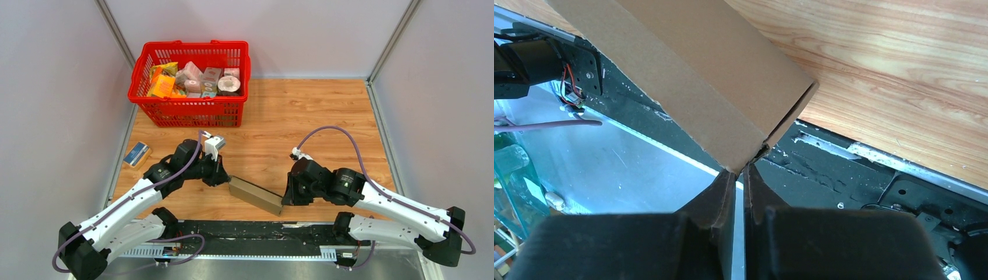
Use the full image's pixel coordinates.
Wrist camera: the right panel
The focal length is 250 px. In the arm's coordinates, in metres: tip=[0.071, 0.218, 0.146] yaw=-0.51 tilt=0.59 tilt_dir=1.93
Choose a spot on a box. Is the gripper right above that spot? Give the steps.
Box: pixel (698, 76)
Where the gripper would land: (796, 97)
Gap right in the picture ≈ -0.022 m
Gap up in the picture ≈ 0.051 m
Picture right, in the arm's axes = (cos(yaw), sin(yaw)) = (cos(-0.51), sin(-0.51)) = (0.873, -0.488)
Picture up, in the arm's axes = (-sin(yaw), cos(yaw)) = (0.488, 0.873)
Move = gap right × picture right + gap up × picture up = -0.022 × (0.873, -0.488) + 0.051 × (0.488, 0.873) = (0.006, 0.055) m
New position = tip + move = (0.071, 0.218) + (0.006, 0.055) = (0.077, 0.273) m
Distance to move = √(0.006² + 0.055²) = 0.055 m
Lined up (within 0.02 m)? 0.055 ≥ 0.02, so no
